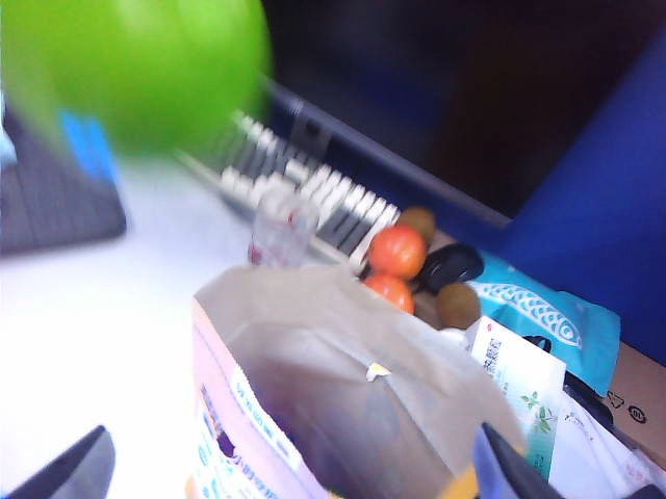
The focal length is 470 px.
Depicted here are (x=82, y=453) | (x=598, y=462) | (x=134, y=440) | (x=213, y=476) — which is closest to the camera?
(x=82, y=453)

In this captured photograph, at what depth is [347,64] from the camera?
1.867ft

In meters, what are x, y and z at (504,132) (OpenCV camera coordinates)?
(0.186, -0.130, 0.535)

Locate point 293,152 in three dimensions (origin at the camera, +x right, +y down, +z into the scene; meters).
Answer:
(-0.074, -0.157, 0.773)

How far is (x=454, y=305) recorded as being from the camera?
61.5 cm

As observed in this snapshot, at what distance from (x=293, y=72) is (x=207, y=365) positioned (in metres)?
0.454

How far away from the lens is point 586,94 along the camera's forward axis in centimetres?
48.0

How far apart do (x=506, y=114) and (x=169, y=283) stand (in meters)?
0.443

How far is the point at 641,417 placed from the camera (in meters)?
0.626

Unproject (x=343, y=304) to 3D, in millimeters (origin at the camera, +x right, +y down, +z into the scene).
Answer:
(3, 34, 282)

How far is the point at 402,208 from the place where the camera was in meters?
0.783

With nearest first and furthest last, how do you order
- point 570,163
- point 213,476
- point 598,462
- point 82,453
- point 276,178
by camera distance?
point 82,453 < point 213,476 < point 598,462 < point 570,163 < point 276,178

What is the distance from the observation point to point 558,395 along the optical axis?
510mm

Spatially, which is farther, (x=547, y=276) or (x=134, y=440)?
(x=547, y=276)

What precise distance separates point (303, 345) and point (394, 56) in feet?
1.276

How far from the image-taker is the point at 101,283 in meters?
0.558

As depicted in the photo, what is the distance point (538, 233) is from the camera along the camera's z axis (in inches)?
27.48

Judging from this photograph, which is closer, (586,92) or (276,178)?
(586,92)

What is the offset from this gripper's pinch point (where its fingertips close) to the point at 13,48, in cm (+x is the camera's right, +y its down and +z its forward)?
(-7.8, -9.1, 3.1)

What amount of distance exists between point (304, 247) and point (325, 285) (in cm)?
36.6

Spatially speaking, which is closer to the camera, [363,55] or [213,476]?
[213,476]

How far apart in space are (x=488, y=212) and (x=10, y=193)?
58.6cm

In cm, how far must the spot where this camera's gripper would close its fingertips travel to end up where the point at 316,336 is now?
18.0

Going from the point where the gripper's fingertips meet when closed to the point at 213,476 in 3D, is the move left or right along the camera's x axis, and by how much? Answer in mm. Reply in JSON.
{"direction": "left", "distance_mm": 72}

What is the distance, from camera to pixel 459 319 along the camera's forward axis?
60.5cm

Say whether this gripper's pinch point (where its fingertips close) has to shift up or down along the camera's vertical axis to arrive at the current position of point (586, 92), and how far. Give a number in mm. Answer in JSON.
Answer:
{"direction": "up", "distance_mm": 195}

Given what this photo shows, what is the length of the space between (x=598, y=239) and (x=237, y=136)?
22.09 inches
